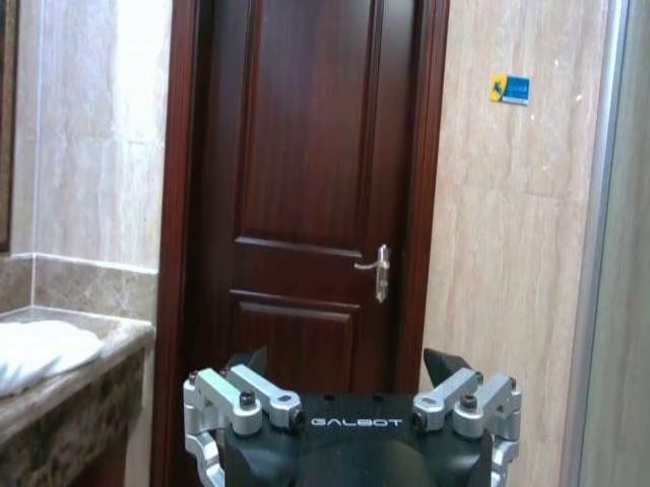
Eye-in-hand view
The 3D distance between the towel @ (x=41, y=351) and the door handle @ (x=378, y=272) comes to 85 centimeters.
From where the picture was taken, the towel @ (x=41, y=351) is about 62 centimeters away.
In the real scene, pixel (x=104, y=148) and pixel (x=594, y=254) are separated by 151 centimeters, point to point.
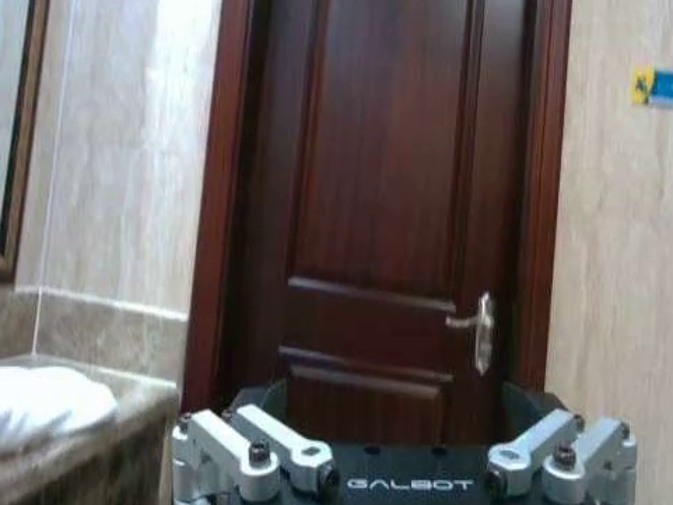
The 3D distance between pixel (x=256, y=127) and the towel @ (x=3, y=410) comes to 70 centimeters.
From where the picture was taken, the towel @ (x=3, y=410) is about 65 centimeters away.
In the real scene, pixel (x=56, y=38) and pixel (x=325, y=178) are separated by 69 centimeters, point to point.
